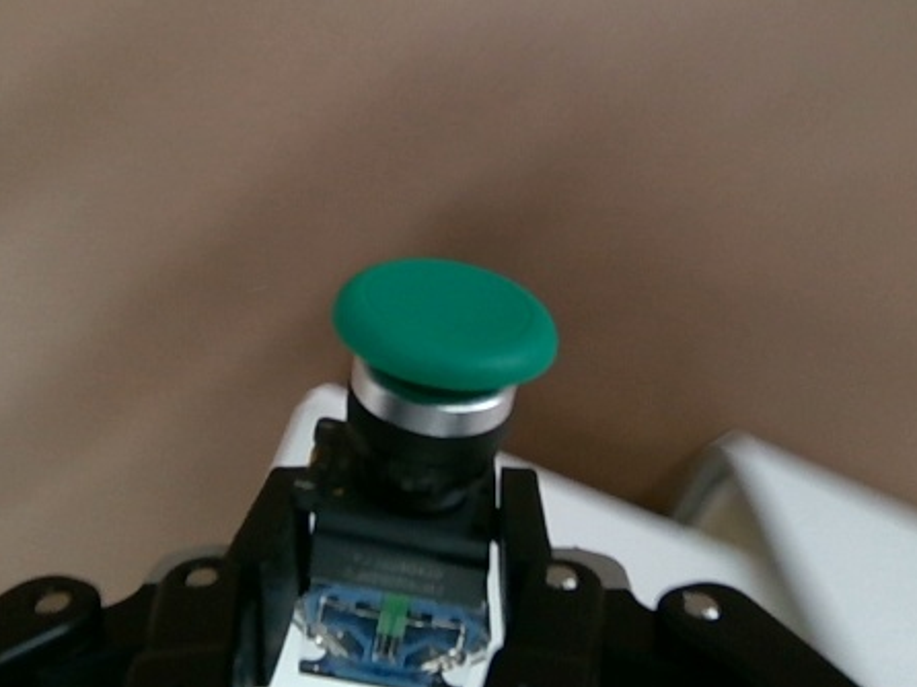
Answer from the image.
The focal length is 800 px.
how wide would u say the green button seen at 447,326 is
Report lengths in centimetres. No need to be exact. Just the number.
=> 4
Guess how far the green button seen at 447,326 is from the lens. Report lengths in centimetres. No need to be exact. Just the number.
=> 13
